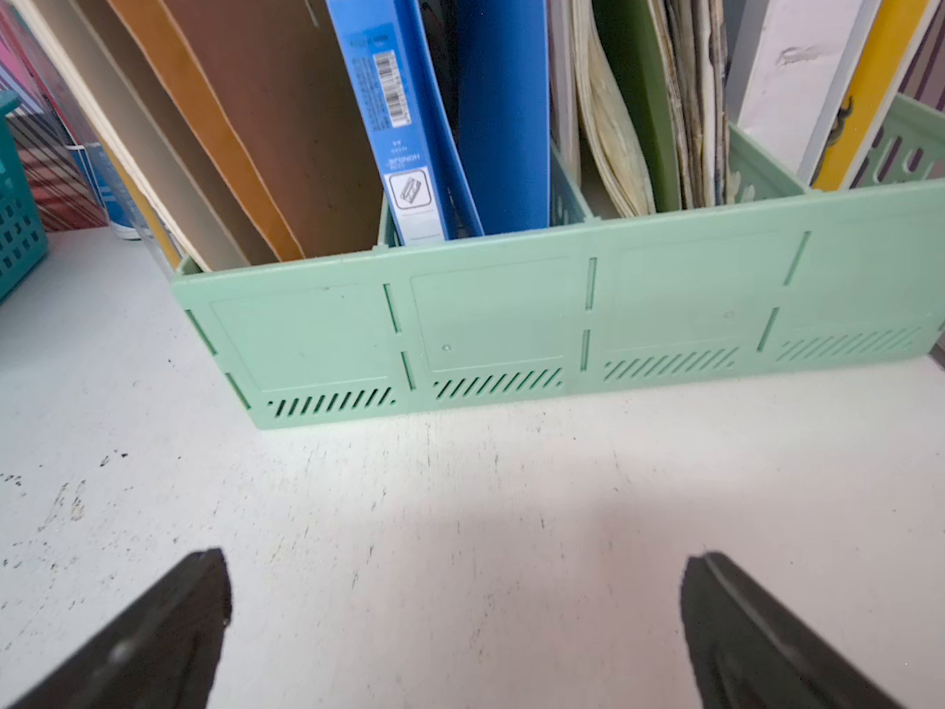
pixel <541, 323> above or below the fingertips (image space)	Above
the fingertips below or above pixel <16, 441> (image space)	Below
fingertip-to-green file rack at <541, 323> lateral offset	Right: 3.0 centimetres
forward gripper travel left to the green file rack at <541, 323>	11.6 centimetres
